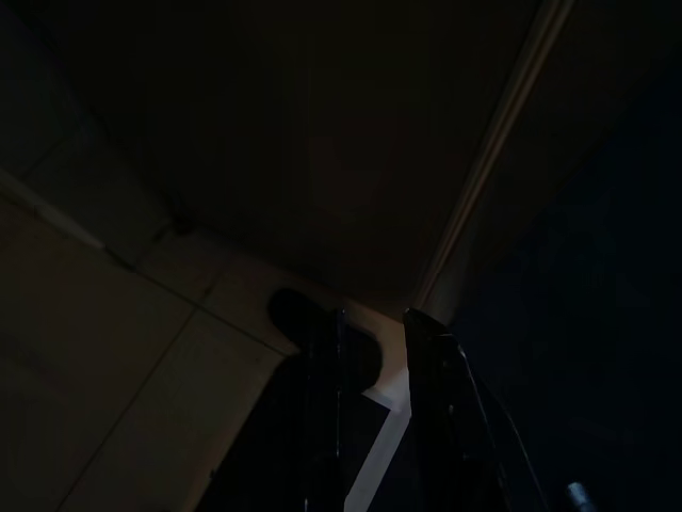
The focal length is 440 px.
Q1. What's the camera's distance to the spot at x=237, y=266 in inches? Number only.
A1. 25.0

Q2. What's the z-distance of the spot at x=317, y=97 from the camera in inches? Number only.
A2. 9.9

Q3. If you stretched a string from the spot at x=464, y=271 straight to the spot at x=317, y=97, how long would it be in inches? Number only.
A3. 7.3

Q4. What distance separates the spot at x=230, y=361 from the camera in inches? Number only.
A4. 22.7

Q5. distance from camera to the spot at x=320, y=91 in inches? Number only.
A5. 9.7

